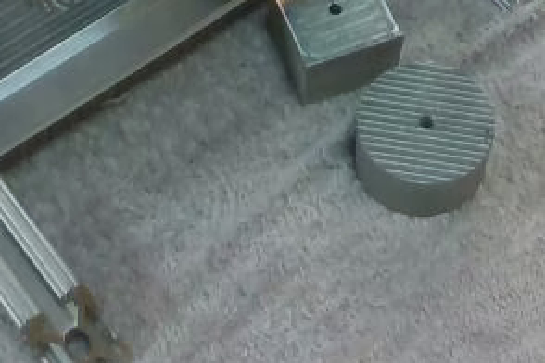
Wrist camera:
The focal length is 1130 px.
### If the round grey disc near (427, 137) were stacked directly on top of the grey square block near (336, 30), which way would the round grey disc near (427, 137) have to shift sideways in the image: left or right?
Left.

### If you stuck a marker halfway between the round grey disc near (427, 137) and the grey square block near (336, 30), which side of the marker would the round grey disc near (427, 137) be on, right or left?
Right.

